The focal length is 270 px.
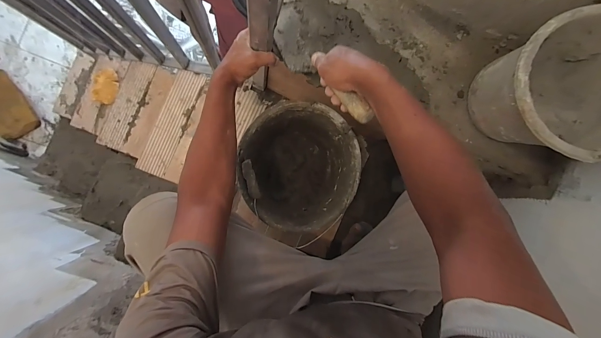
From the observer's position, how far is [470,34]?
62.7 cm

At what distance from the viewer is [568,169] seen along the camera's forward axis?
23.88 inches

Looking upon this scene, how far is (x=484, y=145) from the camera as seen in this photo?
0.642 meters

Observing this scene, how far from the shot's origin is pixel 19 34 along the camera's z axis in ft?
5.448

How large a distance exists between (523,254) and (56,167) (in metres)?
2.123

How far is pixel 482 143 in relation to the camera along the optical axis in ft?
2.099

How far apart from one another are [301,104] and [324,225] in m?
0.275

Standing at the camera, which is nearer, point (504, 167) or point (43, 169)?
point (504, 167)

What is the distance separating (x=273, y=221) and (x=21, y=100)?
198.1cm

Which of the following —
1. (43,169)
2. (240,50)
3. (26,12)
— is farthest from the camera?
(43,169)

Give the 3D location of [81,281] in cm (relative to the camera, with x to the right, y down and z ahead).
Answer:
(-63.4, 32.4, 76.9)

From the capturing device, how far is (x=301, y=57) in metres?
0.523

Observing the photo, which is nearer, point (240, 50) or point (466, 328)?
point (466, 328)

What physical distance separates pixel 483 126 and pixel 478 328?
0.522m

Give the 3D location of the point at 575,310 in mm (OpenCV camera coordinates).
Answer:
(522, 269, 505)

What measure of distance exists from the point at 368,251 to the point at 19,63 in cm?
235.8

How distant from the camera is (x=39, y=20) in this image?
104.4 cm

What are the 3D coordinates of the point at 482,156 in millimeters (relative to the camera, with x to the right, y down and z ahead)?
(454, -30, 665)

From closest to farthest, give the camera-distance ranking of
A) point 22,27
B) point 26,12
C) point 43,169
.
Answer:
point 26,12
point 43,169
point 22,27

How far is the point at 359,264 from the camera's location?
557 millimetres

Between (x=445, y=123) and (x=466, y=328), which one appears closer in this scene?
(x=466, y=328)

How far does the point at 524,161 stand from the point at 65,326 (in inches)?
45.63

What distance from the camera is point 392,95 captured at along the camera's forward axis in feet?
1.118
